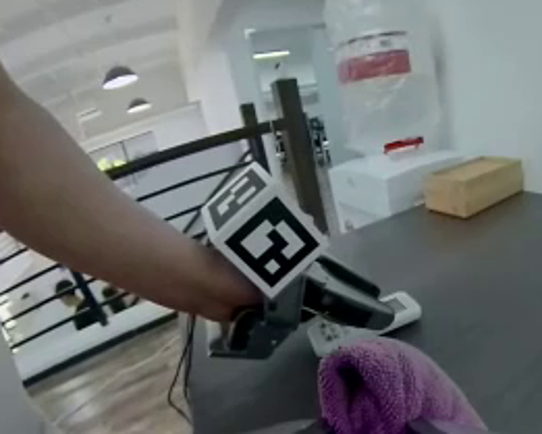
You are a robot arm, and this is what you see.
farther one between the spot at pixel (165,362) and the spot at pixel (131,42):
the spot at pixel (131,42)
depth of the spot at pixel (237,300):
0.27 meters
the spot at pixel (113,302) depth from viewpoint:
2.23 meters
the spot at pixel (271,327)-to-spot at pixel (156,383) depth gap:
1.21 meters
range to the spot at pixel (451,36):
0.68 meters
